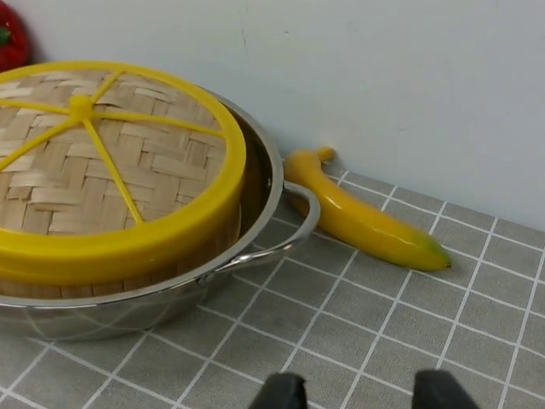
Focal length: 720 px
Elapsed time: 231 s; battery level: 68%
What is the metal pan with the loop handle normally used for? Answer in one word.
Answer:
Cooking
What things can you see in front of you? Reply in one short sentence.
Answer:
I can see a banana, a metal pan, a woven steamer lid with a yellow rim, and part of a red object on a grey tiled surface by a pale wall.
Who's farther from the camera here, the spot at pixel [122, 334] or the spot at pixel [355, 9]?
Answer:
the spot at pixel [355, 9]
What's the depth of the pot at [76, 321] in this frame in centimetres?
Answer:
roughly 38.9 centimeters
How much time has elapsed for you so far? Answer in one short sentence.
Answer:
The elapsed time is 231 s.
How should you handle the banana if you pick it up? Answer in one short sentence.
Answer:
Grip it gently around the middle so that it doesn't get squashed.
